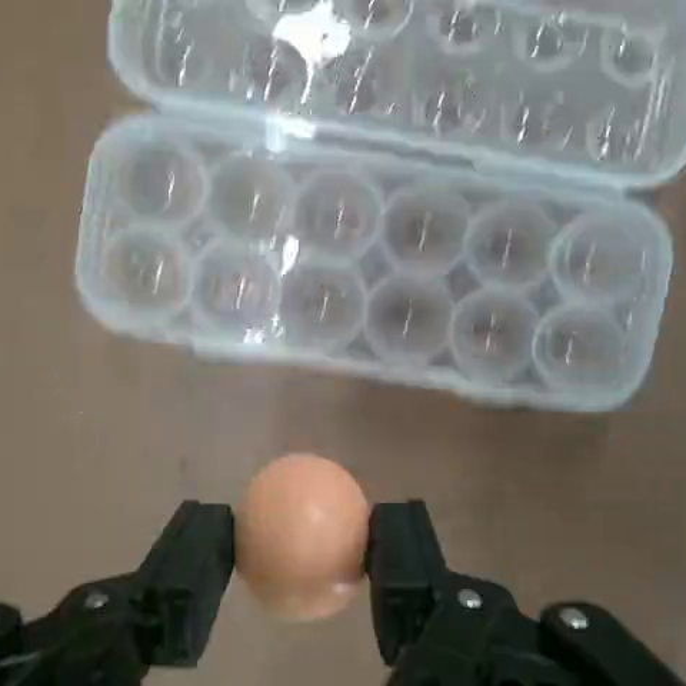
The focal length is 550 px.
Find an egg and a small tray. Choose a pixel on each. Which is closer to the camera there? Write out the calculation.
Egg: pixel (303, 508), depth ≈ 12.7 cm
Small tray: pixel (263, 242), depth ≈ 29.5 cm
Compare the depths: 12.7 < 29.5
Answer: egg
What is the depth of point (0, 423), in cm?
33.0
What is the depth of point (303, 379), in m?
0.326
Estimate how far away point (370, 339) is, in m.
0.300
